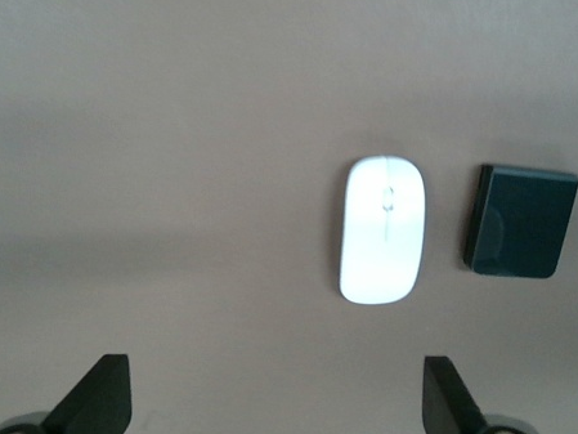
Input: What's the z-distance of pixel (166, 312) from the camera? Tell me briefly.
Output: 37.2 centimeters.
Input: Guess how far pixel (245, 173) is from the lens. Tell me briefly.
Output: It's roughly 34.6 centimeters from the lens.
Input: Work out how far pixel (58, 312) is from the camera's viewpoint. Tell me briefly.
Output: It's 36.5 centimeters away.
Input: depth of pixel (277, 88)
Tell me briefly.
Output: Approximately 33.1 centimeters.
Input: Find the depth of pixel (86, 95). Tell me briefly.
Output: Somewhere near 32.2 centimeters.
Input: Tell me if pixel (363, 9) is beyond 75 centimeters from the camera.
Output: no
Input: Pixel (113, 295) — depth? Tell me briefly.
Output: 36.5 centimeters from the camera.
